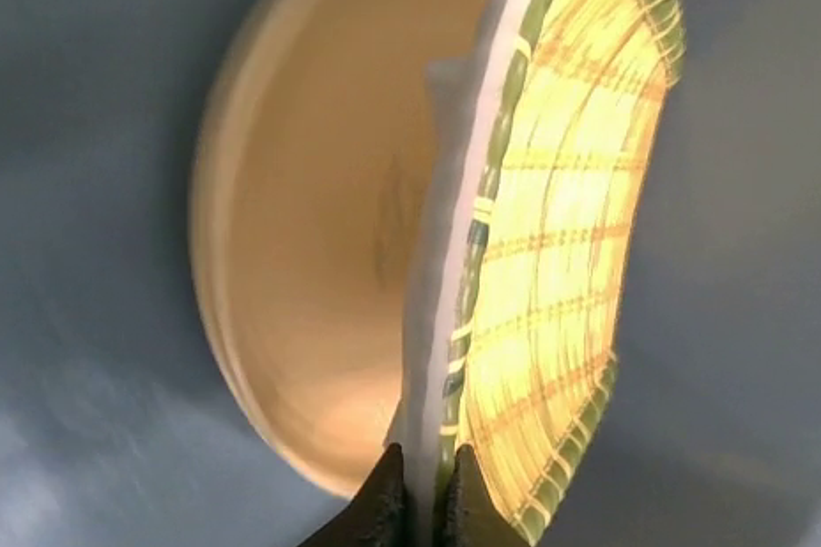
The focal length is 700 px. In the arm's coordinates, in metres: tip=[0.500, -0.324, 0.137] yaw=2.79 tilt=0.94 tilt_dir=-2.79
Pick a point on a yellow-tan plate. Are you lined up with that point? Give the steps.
Yellow-tan plate: at (299, 245)
Going straight down, the gripper lands at: (222, 359)
Offset right in the image ≈ 0.029 m
Offset up in the image ≈ 0.031 m
Image right, in the arm's axes = (cos(yaw), sin(yaw)) = (cos(2.79), sin(2.79)) = (-0.939, 0.344)
Image up, in the arm's axes = (-sin(yaw), cos(yaw)) = (-0.344, -0.939)
Move = offset right · image right + offset up · image up = 0.029 · (-0.939, 0.344) + 0.031 · (-0.344, -0.939) = (-0.038, -0.019) m
New position = tip + move = (0.500, -0.324) + (-0.038, -0.019) = (0.462, -0.343) m
Distance to move = √((-0.038)² + (-0.019)²) = 0.042 m
Lined up (within 0.02 m)? 0.042 ≥ 0.02, so no
